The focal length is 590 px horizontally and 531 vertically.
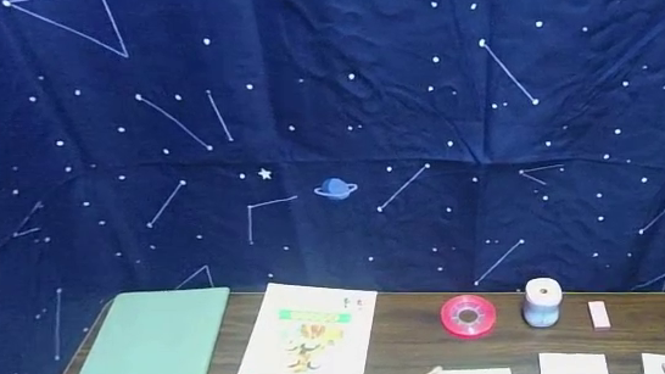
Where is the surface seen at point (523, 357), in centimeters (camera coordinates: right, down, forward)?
(22.9, 22.9, 68.5)

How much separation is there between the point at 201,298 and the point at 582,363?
0.491 m

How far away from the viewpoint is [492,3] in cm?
57.4

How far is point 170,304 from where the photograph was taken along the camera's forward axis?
807mm

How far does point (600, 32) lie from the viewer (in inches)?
22.26

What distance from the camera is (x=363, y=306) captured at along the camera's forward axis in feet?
2.553

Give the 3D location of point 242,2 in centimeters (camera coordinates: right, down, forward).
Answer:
(-8.4, -19.6, 60.4)

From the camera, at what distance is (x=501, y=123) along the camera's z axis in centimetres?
64.0

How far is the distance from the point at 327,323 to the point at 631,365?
37.6 centimetres

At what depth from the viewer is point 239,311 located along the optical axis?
80.5 cm

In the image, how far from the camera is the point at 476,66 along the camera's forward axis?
0.613 metres

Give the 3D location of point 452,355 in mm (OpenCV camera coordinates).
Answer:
(146, 229, 704)

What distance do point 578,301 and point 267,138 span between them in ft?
1.480

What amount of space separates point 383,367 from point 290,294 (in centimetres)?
16.9

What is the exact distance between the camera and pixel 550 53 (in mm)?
587

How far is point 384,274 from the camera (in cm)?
79.6
